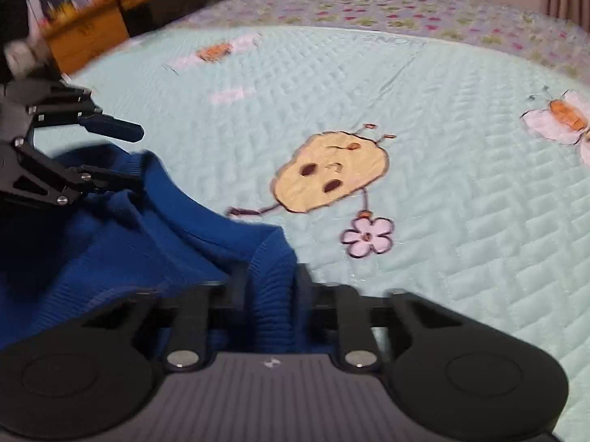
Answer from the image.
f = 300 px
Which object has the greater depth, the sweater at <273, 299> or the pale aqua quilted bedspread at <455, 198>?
the pale aqua quilted bedspread

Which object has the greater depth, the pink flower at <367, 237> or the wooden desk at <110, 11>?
the wooden desk

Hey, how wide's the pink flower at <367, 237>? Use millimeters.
29 mm

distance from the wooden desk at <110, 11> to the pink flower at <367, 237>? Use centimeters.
166.1 cm

